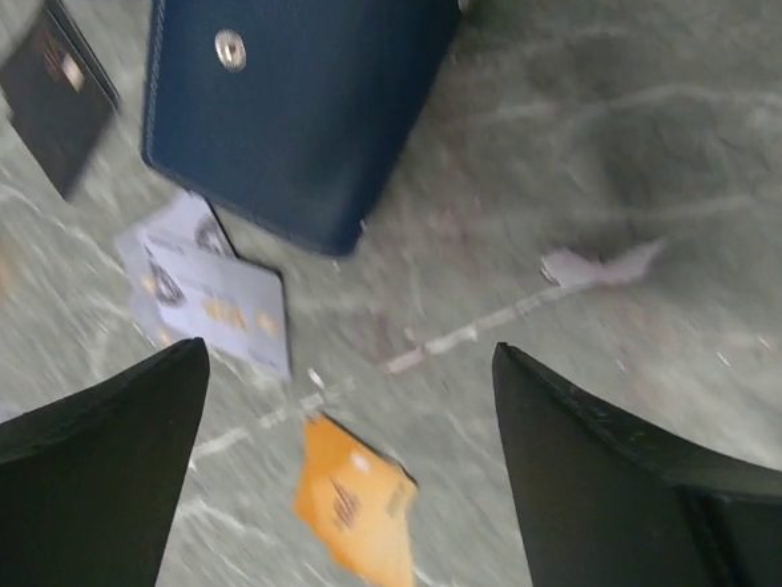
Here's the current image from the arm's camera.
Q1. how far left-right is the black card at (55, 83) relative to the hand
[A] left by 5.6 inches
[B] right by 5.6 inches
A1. [A]

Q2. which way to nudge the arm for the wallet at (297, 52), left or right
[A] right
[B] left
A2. [B]

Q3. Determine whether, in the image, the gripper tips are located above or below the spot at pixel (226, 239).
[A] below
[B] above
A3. [A]

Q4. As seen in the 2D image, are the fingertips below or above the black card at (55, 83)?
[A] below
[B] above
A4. [A]

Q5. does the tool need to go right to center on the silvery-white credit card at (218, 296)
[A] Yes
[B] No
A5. [B]

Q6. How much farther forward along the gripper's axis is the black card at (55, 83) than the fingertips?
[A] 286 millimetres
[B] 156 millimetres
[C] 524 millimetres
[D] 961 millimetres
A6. [B]

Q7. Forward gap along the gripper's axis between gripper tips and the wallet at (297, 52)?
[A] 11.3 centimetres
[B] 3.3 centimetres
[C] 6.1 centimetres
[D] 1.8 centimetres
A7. [C]

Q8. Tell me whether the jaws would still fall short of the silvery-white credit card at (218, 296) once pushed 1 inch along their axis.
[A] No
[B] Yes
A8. [B]

